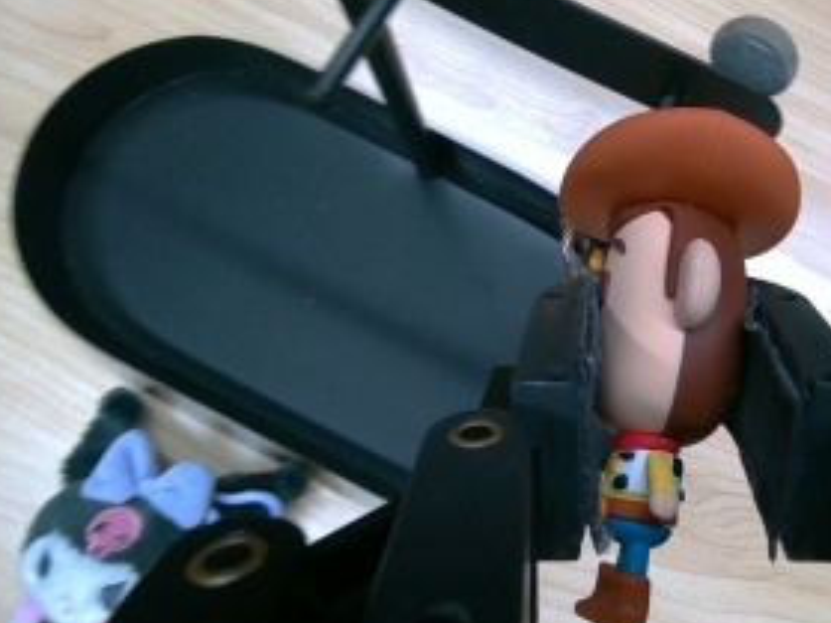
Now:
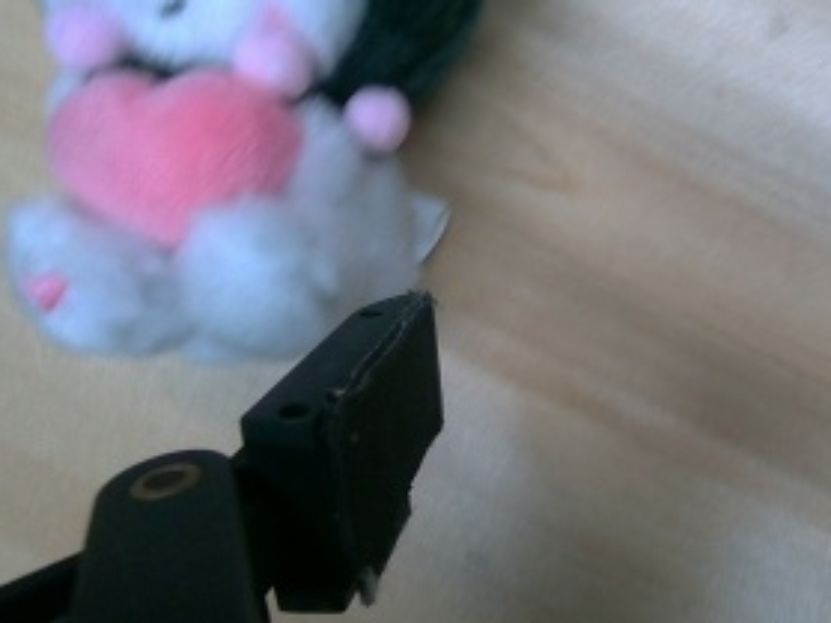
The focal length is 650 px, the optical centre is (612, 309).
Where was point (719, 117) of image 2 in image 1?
out of view
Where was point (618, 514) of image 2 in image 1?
out of view
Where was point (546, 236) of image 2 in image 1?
out of view
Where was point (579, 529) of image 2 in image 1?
out of view
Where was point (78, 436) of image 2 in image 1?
out of view
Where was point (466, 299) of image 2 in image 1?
out of view
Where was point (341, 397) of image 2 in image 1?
on the gripper
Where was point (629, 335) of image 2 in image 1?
out of view
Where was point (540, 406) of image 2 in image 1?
out of view
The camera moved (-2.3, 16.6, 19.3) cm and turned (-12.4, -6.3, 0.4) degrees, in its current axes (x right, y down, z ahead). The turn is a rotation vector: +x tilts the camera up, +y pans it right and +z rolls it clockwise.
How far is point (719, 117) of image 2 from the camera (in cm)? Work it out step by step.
In image 1: out of view, so can't triangulate
Estimated depth ≈ 13.3 cm
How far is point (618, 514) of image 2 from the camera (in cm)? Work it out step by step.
In image 1: out of view, so can't triangulate
Estimated depth ≈ 13.8 cm
